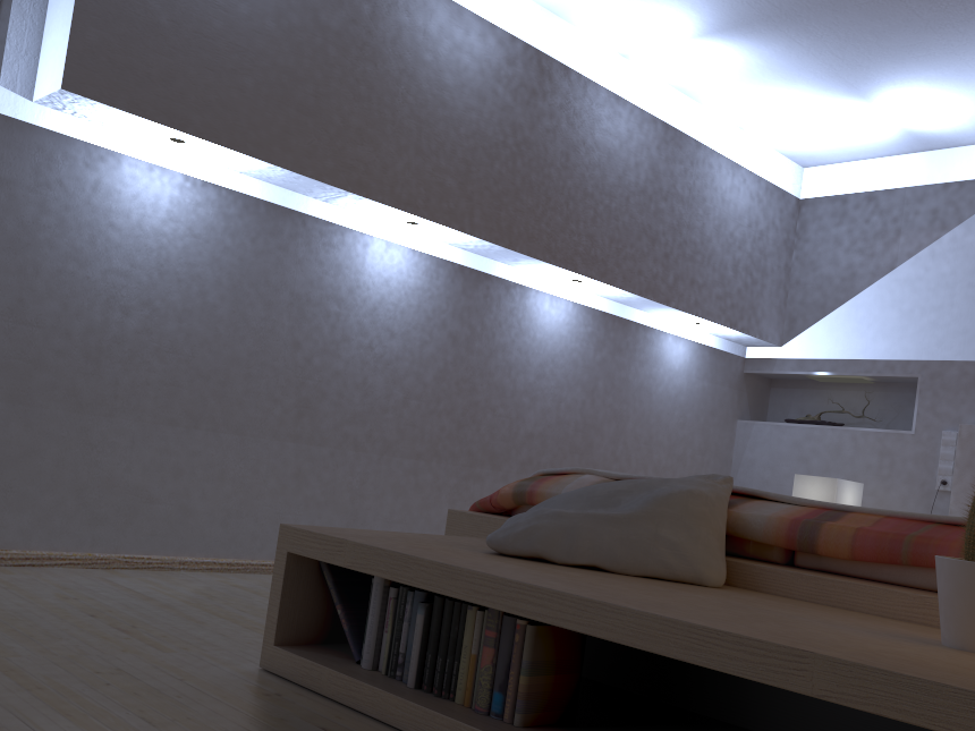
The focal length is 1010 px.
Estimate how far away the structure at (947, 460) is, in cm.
481.9
